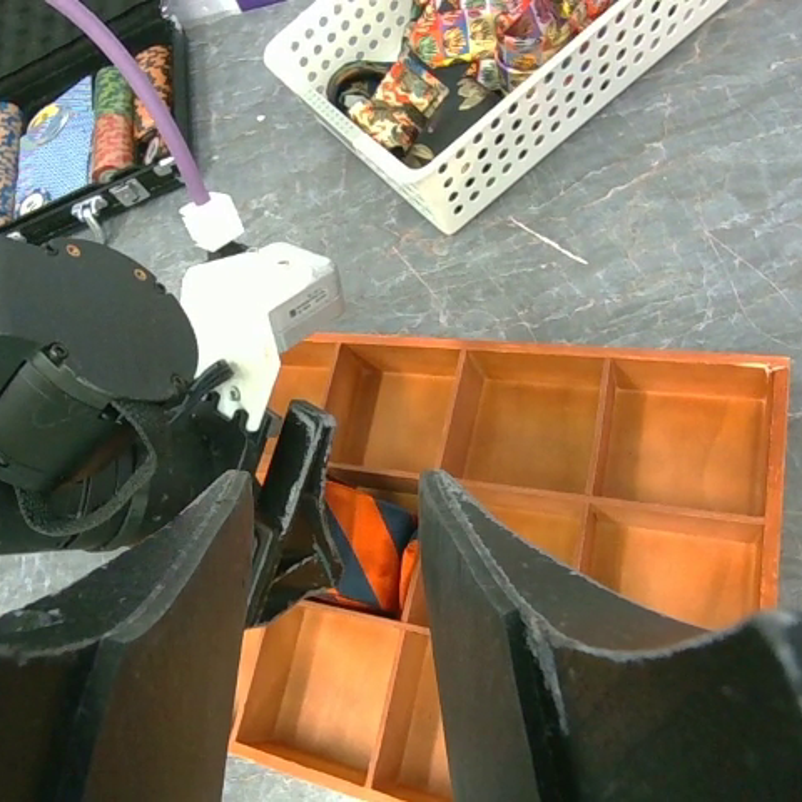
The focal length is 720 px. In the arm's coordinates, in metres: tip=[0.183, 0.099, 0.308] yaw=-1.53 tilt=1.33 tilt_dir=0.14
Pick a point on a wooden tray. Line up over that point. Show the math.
Wooden tray: pixel (614, 446)
Going straight down, the gripper lands at: (549, 636)
Error right in the picture ≈ 0.049 m
Error up in the picture ≈ 0.105 m
Picture right, in the arm's axes = (cos(yaw), sin(yaw)) = (cos(-1.53), sin(-1.53)) = (0.041, -0.999)
Picture up, in the arm's axes = (-sin(yaw), cos(yaw)) = (0.999, 0.041)
Move = error right × picture right + error up × picture up = 0.049 × (0.041, -0.999) + 0.105 × (0.999, 0.041) = (0.107, -0.045) m
Target = tip + move = (0.183, 0.099) + (0.107, -0.045) = (0.290, 0.054) m
Length of the move = √(0.107² + (-0.045)²) = 0.116 m
Lined up before moving (within 0.02 m)? 0.116 ≥ 0.02, so no
